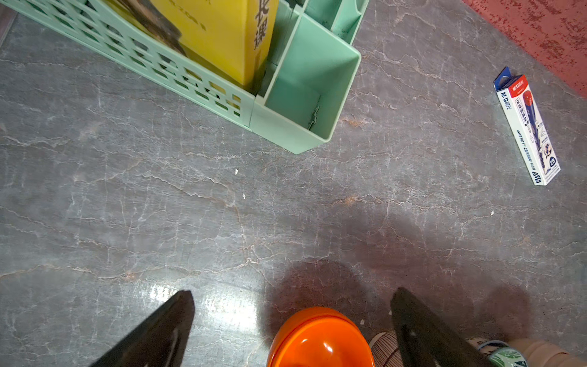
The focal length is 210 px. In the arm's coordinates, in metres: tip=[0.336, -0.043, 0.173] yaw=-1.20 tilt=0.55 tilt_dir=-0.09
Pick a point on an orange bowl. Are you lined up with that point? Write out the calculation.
Orange bowl: at (319, 339)
Spot straight below the gripper: (257, 228)
Gap right in the picture ≈ 0.062 m
Gap up in the picture ≈ -0.109 m
Picture right, in the arm's axes = (cos(yaw), sin(yaw)) = (cos(-1.20), sin(-1.20)) = (0.362, -0.932)
Picture up, in the arm's axes = (-sin(yaw), cos(yaw)) = (0.932, 0.362)
Move = gap right · picture right + gap up · picture up = 0.062 · (0.362, -0.932) + (-0.109) · (0.932, 0.362) = (-0.079, -0.097) m
New position = tip + move = (0.336, -0.043) + (-0.079, -0.097) = (0.257, -0.140) m
Length of the move = √((-0.079)² + (-0.097)²) = 0.125 m
Lined up (within 0.02 m)? 0.125 ≥ 0.02, so no
